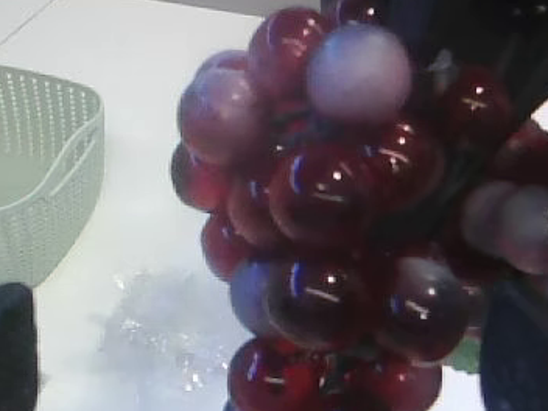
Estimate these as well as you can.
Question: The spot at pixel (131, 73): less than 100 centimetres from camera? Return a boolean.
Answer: true

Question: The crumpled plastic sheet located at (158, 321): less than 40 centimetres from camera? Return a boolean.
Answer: false

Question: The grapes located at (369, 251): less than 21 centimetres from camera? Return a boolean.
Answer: true

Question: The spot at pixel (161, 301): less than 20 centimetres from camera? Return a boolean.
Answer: false

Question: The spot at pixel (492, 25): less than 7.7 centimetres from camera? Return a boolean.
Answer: false

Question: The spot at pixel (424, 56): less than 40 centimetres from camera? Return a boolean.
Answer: true

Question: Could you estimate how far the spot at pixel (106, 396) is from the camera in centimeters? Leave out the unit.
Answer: 48

